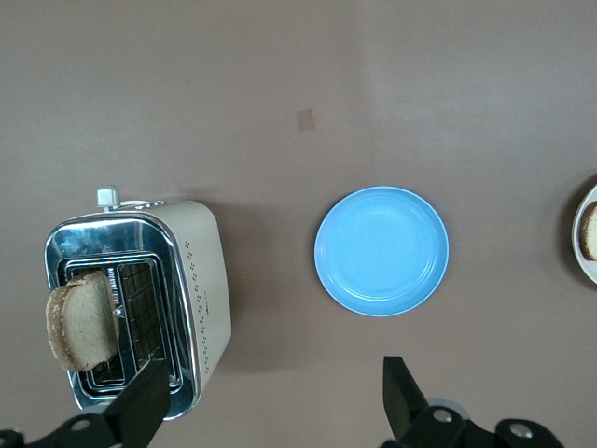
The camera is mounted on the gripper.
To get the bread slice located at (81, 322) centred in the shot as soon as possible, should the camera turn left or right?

Left

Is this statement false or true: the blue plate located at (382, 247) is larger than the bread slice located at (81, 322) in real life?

True

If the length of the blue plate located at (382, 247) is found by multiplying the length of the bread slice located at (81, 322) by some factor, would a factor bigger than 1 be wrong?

No

